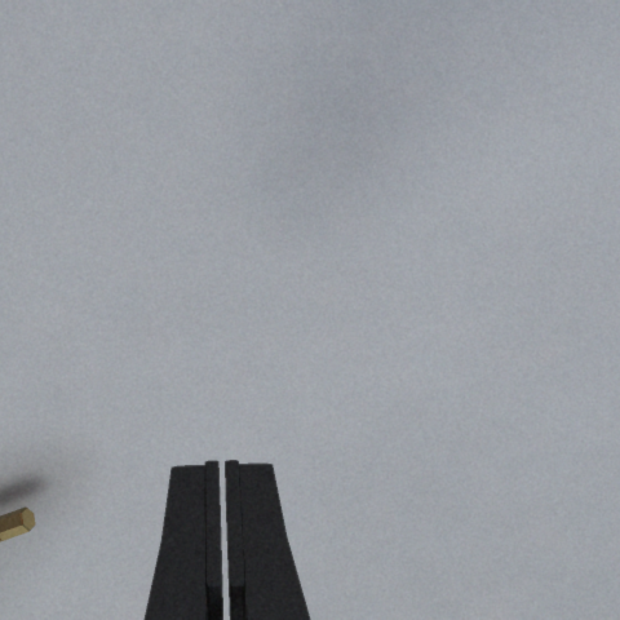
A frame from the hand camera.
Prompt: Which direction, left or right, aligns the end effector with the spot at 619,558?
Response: right

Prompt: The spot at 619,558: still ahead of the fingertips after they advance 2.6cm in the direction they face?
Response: yes

